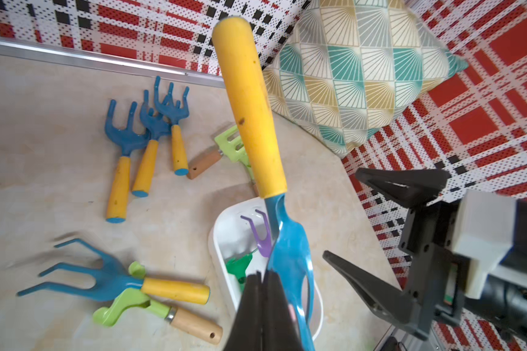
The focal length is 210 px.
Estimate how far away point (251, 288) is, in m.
0.08
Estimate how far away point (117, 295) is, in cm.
26.5
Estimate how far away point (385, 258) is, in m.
0.66
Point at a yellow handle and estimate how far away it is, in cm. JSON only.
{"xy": [232, 39], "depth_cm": 11.5}
